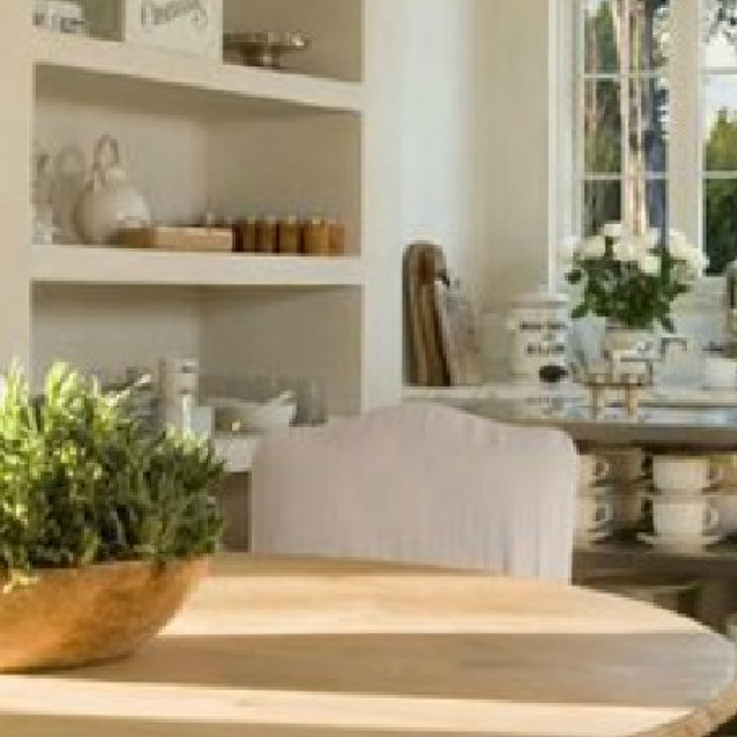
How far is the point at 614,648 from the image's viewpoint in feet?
6.72

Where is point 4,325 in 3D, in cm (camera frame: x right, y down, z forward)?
(-74, -9, 447)

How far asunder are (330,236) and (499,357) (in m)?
1.40

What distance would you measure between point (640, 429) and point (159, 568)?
2.14 meters

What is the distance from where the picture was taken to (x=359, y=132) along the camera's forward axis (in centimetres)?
575

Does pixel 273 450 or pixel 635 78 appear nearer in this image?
pixel 273 450

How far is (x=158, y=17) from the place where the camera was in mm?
4984

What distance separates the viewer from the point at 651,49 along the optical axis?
22.7 feet

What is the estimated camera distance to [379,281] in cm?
585

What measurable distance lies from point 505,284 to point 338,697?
17.2ft

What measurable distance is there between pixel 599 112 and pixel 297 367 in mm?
1720

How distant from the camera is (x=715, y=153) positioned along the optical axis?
6822 millimetres

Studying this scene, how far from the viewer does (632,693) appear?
183 cm

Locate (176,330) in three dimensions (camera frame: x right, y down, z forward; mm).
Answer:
(-514, -103, 5861)

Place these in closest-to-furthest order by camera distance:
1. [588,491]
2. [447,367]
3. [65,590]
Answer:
[65,590] → [588,491] → [447,367]

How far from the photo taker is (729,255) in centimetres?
680

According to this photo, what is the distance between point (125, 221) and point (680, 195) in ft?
7.90

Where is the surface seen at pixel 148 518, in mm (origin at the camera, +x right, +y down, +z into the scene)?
(-191, 131, 1910)

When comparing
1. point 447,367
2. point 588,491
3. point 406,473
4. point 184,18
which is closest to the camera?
point 406,473

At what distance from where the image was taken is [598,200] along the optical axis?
7.01m

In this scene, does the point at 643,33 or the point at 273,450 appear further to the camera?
the point at 643,33

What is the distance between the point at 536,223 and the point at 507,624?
4.87 metres

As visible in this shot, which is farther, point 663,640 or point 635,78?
point 635,78
